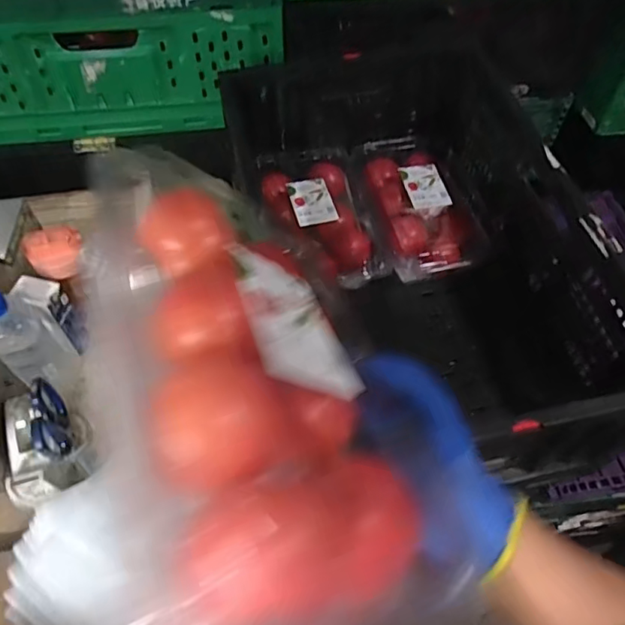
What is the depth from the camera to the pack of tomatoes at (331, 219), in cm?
83.9
